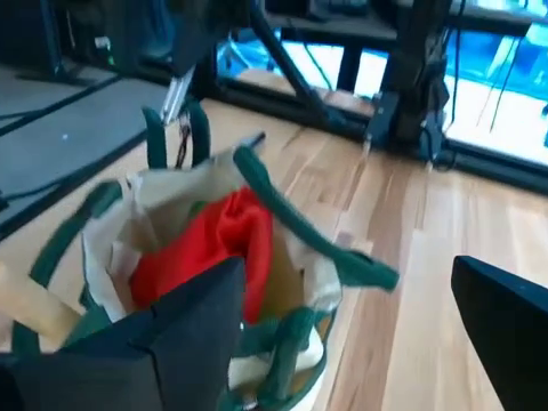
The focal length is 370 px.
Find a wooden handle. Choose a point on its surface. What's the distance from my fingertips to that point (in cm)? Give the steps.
Where the fingertips would meet: at (356, 269), depth ≈ 10.9 cm
Wooden handle: at (8, 291), depth ≈ 15.5 cm
Ahead = object depth - fingertip depth = 15.5 - 10.9 = 4.6 cm
Right of the fingertips ≈ -14.3 cm
Down from the fingertips ≈ 1.8 cm
Distance = sqrt(ahead^2 + right^2 + down^2) = sqrt(4.6^2 + (-14.3)^2 + 1.8^2) = 15.1 cm
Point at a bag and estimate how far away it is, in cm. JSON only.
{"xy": [133, 222], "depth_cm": 28.0}
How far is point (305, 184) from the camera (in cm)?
52.1
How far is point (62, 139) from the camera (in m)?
1.884
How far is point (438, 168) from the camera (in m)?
0.603
